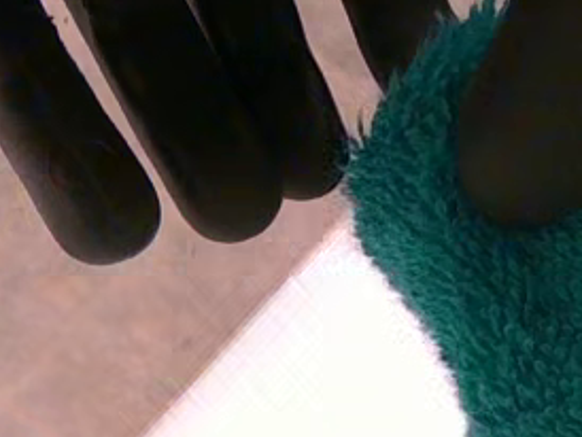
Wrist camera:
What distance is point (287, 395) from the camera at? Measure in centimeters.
64.4 centimeters.
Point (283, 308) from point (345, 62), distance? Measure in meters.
0.239 meters.
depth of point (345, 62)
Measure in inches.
31.1 inches.
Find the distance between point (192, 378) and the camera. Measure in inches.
31.3 inches.
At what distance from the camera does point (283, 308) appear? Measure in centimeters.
76.0 centimeters.
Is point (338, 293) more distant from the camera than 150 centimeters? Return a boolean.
False
